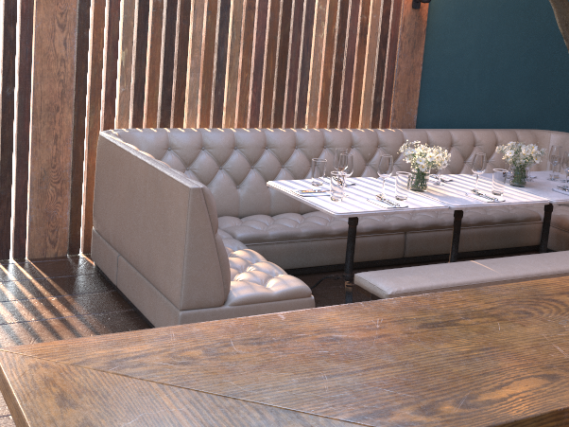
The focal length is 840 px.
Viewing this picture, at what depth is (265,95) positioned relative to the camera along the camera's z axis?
5.95 metres

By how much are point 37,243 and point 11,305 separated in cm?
85

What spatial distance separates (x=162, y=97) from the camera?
559 centimetres

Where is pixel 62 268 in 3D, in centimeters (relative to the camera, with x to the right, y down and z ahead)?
(-138, 34, 531)

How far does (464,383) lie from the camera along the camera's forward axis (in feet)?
5.68

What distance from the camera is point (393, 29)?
634cm

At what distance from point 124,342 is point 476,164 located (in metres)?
3.77

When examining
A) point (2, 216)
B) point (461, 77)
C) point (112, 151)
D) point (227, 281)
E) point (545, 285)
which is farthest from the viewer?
point (461, 77)

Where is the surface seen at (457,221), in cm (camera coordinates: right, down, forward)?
(112, 5, 537)

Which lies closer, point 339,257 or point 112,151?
point 112,151

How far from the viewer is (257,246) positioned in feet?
17.4

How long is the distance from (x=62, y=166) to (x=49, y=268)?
0.65 meters

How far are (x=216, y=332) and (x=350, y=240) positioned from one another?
3.16 m

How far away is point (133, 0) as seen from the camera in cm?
532

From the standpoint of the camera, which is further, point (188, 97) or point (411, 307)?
point (188, 97)

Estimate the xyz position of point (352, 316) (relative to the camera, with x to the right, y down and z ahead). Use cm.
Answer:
(16, 25, 205)

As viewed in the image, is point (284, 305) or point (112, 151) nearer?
point (284, 305)

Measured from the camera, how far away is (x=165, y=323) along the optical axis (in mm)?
4219

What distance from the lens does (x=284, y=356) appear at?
1797 millimetres

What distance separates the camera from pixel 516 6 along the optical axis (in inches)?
273

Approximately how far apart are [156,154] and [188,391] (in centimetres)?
392

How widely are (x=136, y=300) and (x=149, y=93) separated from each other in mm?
1577

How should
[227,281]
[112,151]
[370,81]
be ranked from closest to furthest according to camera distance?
[227,281]
[112,151]
[370,81]
